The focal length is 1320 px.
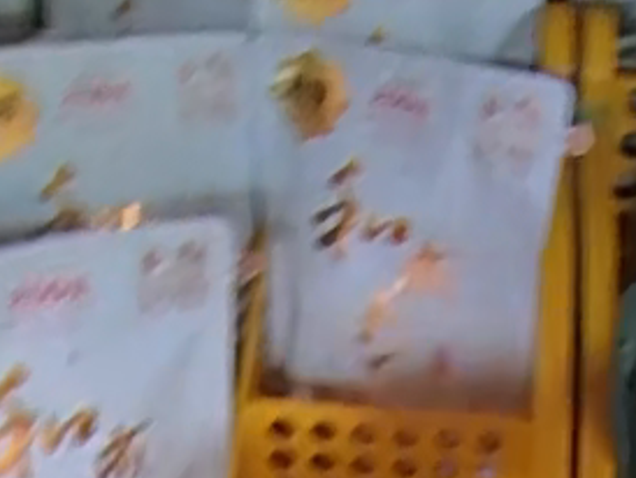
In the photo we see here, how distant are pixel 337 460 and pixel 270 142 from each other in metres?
0.171

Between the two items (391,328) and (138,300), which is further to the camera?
(391,328)

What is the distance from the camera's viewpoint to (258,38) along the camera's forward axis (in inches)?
27.06

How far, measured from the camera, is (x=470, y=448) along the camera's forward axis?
0.679 meters

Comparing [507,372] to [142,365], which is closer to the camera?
[142,365]

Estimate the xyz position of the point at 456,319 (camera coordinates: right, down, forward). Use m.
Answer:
(0.074, 0.043, 0.698)

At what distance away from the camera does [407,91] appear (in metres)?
0.661

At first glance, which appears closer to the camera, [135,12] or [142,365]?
[142,365]

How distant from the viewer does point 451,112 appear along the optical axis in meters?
0.655

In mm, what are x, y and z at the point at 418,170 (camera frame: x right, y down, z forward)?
(52, -35, 676)

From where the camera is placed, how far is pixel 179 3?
2.405 feet

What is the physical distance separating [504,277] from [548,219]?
44 mm

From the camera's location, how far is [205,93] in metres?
0.692

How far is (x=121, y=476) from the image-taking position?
644 mm

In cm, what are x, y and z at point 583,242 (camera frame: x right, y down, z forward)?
(13.6, 0.2, 66.8)

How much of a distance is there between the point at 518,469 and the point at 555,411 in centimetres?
3.9

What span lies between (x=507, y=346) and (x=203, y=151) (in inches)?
7.59

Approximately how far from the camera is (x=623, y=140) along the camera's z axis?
2.645 ft

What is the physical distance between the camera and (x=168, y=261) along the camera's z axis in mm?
615

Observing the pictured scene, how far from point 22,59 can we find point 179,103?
8.2 centimetres

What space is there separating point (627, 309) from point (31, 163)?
30.6 centimetres
